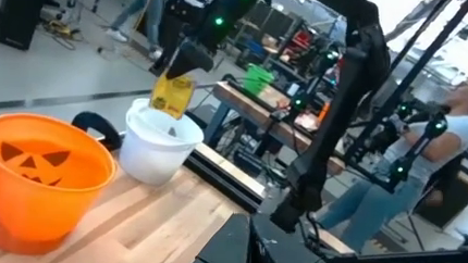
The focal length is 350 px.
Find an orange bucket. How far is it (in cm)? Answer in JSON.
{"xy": [48, 168], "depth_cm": 48.0}
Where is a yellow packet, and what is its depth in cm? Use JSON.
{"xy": [171, 96], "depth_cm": 63.1}
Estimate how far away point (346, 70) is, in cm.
63.8
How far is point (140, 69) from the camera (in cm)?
440.8
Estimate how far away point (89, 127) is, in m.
0.689
